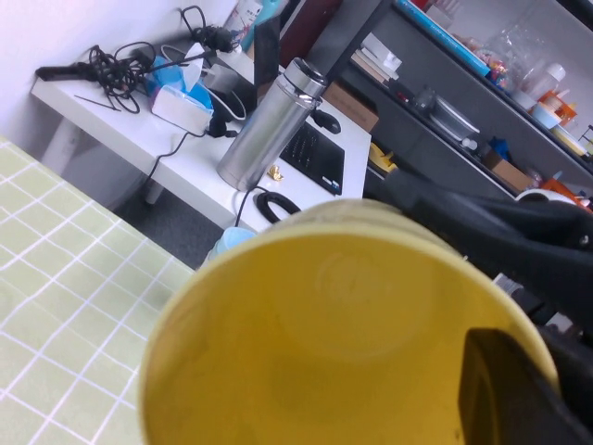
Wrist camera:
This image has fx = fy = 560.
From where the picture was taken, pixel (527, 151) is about 259.9 cm away.
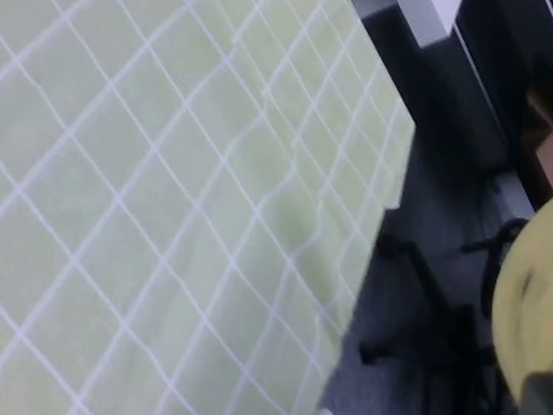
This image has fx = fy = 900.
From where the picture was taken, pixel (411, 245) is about 243.9 cm away.
